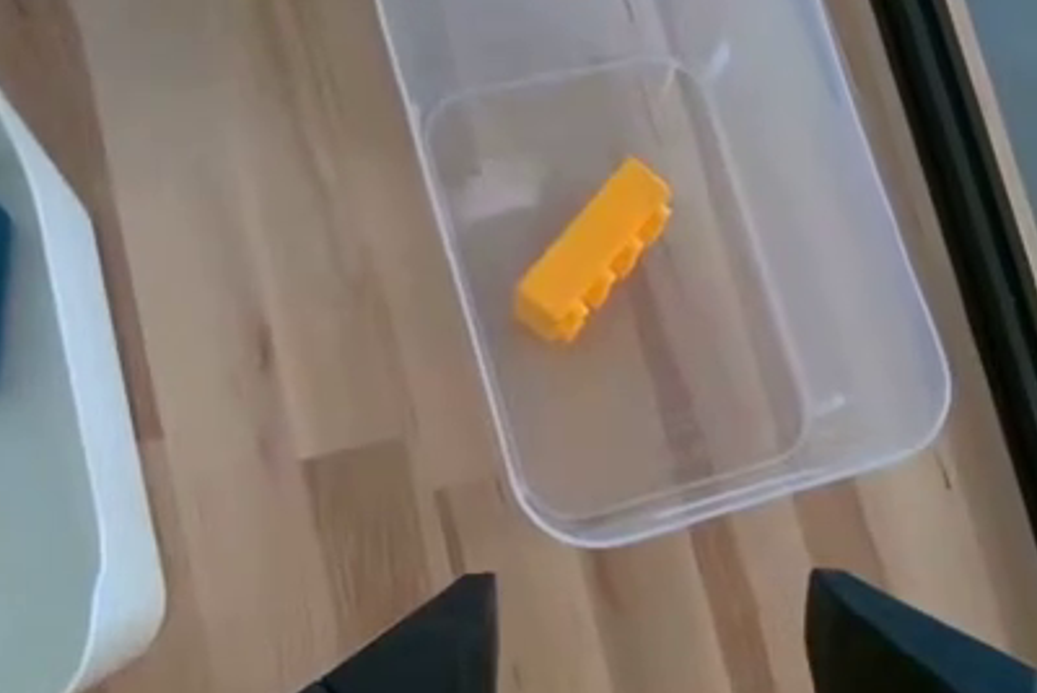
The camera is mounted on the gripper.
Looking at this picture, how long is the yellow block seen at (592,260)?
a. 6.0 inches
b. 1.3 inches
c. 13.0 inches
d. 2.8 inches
d
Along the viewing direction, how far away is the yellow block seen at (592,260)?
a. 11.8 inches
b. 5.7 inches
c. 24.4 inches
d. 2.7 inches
a
